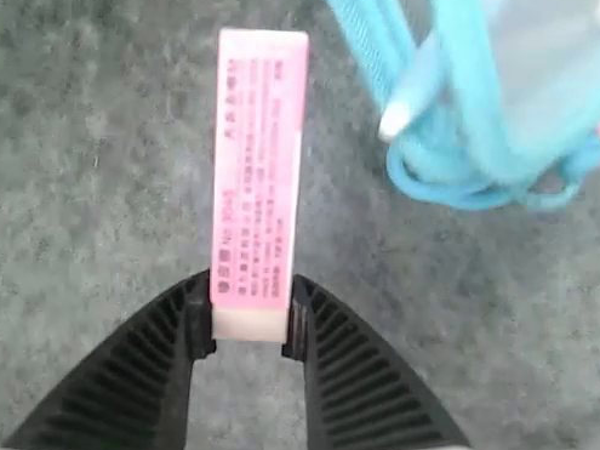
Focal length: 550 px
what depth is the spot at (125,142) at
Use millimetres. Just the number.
173
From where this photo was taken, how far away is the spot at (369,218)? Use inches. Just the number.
7.6
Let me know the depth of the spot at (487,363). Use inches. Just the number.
8.3
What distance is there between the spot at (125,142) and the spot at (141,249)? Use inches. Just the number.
1.4
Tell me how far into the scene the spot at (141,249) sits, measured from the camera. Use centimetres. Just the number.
18.0
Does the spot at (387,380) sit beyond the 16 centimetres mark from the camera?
no
